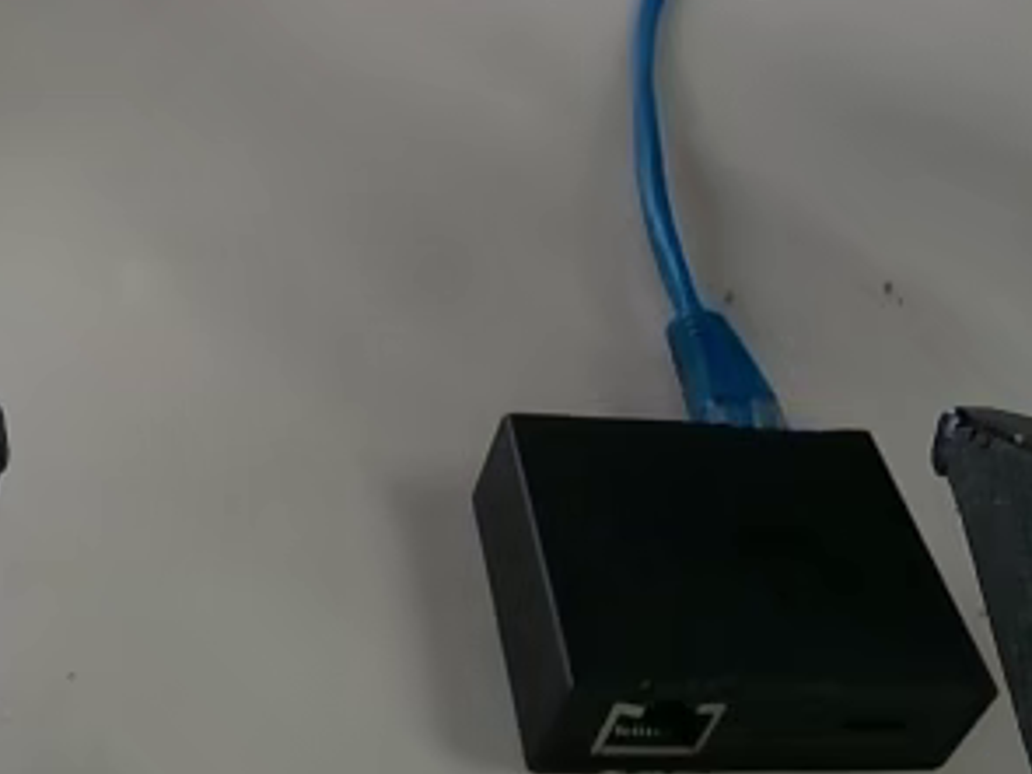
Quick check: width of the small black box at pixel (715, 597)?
Just about 5.6 centimeters.
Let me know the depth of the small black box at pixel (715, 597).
Depth: 16.5 centimeters.
